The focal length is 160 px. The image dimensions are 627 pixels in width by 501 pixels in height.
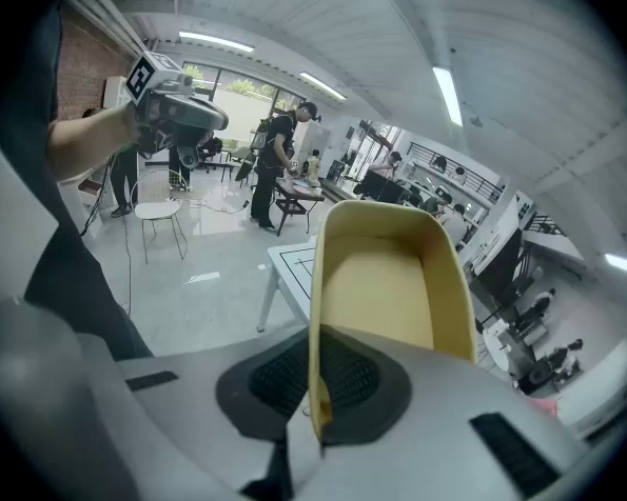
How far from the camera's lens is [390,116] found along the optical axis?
9.861 ft

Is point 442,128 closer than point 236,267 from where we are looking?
No

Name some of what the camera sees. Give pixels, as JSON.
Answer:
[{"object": "tan container", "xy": [387, 287]}]

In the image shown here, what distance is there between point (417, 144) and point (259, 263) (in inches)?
376.43

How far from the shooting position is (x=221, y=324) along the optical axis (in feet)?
3.466

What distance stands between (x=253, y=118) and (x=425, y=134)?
175.66 inches

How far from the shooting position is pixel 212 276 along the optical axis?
133.7cm

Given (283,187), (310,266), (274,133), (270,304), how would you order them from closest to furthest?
(310,266), (270,304), (274,133), (283,187)

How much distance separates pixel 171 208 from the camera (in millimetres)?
1130

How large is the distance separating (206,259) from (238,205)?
132.7 centimetres

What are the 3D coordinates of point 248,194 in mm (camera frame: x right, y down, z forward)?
(-1297, -1113, 2928)

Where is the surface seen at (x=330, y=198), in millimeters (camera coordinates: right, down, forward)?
(476, -1488, 4374)

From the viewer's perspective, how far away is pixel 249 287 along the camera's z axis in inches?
55.28

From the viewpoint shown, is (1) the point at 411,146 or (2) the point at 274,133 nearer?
(2) the point at 274,133

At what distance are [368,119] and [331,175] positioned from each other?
2.342m

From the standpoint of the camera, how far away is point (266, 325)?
1.207 metres

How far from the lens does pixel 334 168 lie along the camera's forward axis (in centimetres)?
549.1

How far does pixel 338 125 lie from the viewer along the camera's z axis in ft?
14.731
